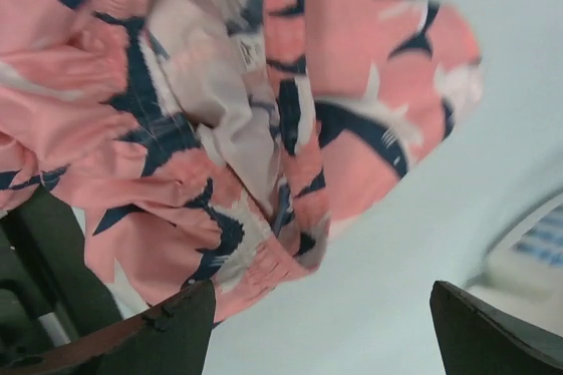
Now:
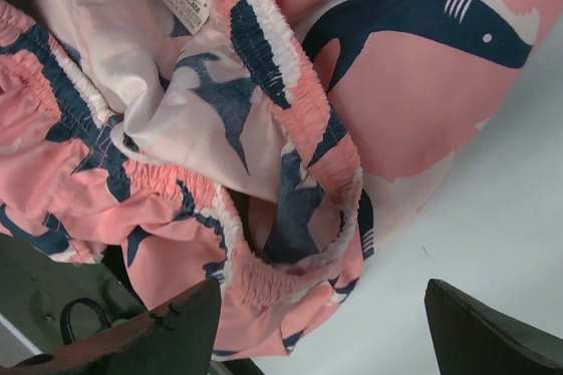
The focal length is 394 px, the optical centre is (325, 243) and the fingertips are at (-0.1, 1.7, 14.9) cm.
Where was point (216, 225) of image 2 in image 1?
[228, 221]
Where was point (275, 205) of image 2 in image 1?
[272, 217]
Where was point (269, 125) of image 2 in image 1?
[279, 162]
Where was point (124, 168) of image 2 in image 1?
[173, 155]
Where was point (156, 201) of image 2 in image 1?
[177, 187]
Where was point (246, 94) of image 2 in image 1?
[273, 136]
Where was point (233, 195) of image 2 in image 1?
[255, 202]
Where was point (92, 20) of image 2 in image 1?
[212, 48]
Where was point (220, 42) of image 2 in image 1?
[269, 96]
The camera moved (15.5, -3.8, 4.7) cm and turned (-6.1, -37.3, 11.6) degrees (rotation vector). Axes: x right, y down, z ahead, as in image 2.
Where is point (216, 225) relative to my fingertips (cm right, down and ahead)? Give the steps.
In image 1: (228, 221)
Lens distortion: small
With the camera's turn undone = (228, 221) rotated by (6.1, 37.3, -11.6) degrees = (487, 168)
Parallax in x = 487 − 216 = 271 px
Pixels from centre = 487 − 325 = 162 px
Depth = (focal length × move right − pixels from centre × move ahead) / parallax = (394 × 15.5 − 162 × 4.7) / 271 = (6107 − 761.4) / 271 = 5345.6 / 271 = 19.7 cm
Right of the camera = (x − centre x) × depth / focal length = (216 − 325) × 19.7 / 394 = -5.4 cm
Down from the camera = (y − centre y) × depth / focal length = (225 − 243) × 19.7 / 394 = -0.9 cm
From the fingertips = (right, down, depth) − fingertips = (-5.4, -0.9, 19.7) − (-0.1, 1.7, 14.9) = (-5.3, -2.6, 4.8) cm
Would closing now pinch that exact spot? no
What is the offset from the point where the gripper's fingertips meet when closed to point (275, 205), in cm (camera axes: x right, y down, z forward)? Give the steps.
In image 1: (272, 217)
Lens distortion: small
With the camera's turn undone = (272, 217) rotated by (6.1, 37.3, -11.6) degrees = (538, 150)
Parallax in x = 538 − 275 = 263 px
Pixels from centre = 538 − 325 = 213 px
Depth = (focal length × move right − pixels from centre × move ahead) / parallax = (394 × 15.5 − 213 × 4.7) / 263 = (6107 − 1001.1) / 263 = 5105.9 / 263 = 19.4 cm
Right of the camera = (x − centre x) × depth / focal length = (275 − 325) × 19.4 / 394 = -2.5 cm
Down from the camera = (y − centre y) × depth / focal length = (205 − 243) × 19.4 / 394 = -1.9 cm
From the fingertips = (right, down, depth) − fingertips = (-2.5, -1.9, 19.4) − (-0.1, 1.7, 14.9) = (-2.4, -3.6, 4.5) cm
Would closing now pinch that exact spot? no
